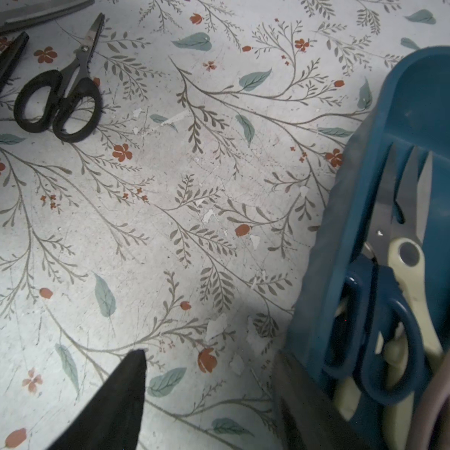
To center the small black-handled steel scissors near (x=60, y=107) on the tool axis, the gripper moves 0.117 m to the left and 0.074 m up.
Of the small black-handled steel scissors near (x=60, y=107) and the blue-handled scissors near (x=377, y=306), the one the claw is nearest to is the blue-handled scissors.
